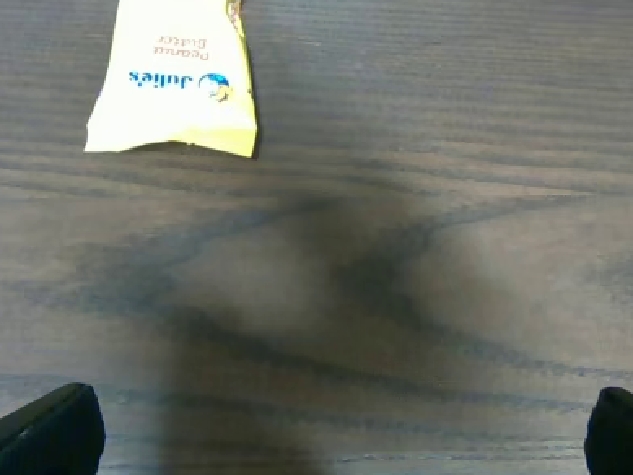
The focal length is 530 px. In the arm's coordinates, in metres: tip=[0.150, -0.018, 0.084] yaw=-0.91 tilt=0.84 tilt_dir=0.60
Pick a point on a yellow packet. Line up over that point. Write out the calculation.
Yellow packet: at (176, 96)
Going straight down, the gripper lands at: (317, 425)
Gap right in the picture ≈ -0.059 m
Gap up in the picture ≈ 0.119 m
Picture right, in the arm's axes = (cos(yaw), sin(yaw)) = (cos(-0.91), sin(-0.91)) = (0.614, -0.790)
Picture up, in the arm's axes = (-sin(yaw), cos(yaw)) = (0.790, 0.614)
Move = gap right × picture right + gap up × picture up = -0.059 × (0.614, -0.790) + 0.119 × (0.790, 0.614) = (0.058, 0.120) m
Target = tip + move = (0.150, -0.018) + (0.058, 0.120) = (0.208, 0.102) m
Length of the move = √(0.058² + 0.120²) = 0.133 m
Lined up before the move (within 0.02 m)? 0.133 ≥ 0.02, so no
